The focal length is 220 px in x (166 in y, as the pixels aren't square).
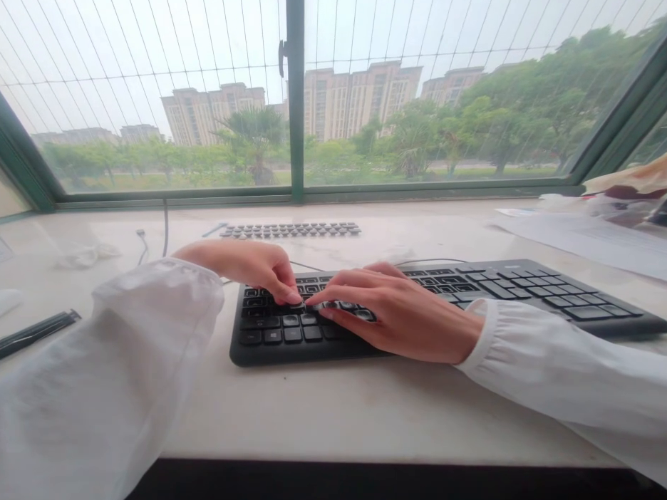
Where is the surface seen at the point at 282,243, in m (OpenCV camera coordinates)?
(-0.107, -0.017, 0.451)

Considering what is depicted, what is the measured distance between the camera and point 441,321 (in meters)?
0.196

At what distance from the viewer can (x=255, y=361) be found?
186mm

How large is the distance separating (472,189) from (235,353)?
0.996 metres

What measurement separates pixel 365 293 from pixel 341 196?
66.4 cm

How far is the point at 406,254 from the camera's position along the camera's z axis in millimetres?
366

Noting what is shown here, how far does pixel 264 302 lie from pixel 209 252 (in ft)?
0.386

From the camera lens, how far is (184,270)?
5.70 inches

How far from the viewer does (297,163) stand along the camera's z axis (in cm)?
65.6

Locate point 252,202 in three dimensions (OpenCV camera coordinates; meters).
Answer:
(-0.300, -0.234, 0.770)

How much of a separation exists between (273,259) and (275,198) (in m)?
0.586

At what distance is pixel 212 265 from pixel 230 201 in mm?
747

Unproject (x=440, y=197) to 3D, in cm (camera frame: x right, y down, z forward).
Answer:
(36.7, -24.9, 89.4)

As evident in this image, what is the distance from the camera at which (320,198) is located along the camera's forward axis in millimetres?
776

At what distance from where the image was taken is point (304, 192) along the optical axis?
0.750m

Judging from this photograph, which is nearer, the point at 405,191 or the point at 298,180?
the point at 298,180

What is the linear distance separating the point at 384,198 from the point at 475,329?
72.5 centimetres

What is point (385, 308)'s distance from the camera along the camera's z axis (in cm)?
19.7

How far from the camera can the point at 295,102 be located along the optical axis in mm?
555
